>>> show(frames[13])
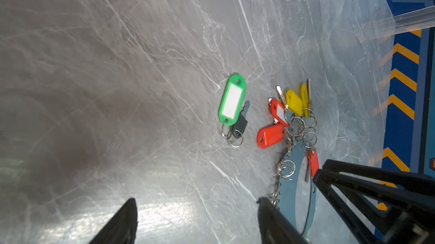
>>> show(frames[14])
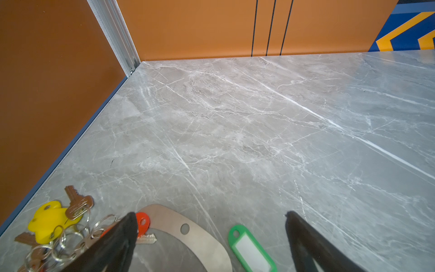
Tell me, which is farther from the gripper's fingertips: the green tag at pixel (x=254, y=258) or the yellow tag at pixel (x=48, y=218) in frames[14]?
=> The yellow tag
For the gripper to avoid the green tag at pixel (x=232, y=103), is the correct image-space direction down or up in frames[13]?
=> Down
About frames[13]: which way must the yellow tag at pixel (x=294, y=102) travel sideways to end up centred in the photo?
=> Left
